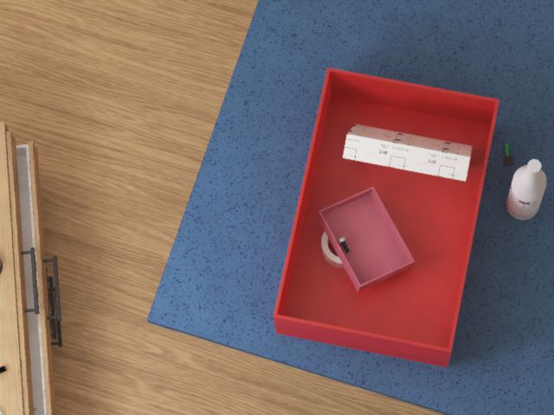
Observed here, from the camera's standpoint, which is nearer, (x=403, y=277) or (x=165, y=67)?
(x=403, y=277)

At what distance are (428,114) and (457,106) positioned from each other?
0.107 metres

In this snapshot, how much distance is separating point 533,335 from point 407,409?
777 millimetres

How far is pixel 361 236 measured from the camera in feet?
14.422

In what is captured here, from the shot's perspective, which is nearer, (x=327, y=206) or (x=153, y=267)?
(x=327, y=206)

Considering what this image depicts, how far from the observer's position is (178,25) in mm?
5401

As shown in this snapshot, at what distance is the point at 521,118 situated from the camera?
4.519 metres

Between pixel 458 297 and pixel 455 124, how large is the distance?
493 mm

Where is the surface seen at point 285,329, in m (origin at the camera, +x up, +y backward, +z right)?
(-0.278, -4.338, 0.019)

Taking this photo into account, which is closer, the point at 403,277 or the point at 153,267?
the point at 403,277

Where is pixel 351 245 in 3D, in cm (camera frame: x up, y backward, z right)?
(-8.8, -438.5, 17.0)

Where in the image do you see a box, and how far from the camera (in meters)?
(408, 152), 4.286 meters

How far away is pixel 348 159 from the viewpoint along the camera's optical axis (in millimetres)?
4504

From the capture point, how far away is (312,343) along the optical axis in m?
4.387

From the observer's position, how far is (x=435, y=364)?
4.352 metres

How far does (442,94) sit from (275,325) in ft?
2.148

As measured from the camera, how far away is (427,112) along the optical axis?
452.4 centimetres

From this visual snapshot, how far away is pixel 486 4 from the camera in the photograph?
460.4cm
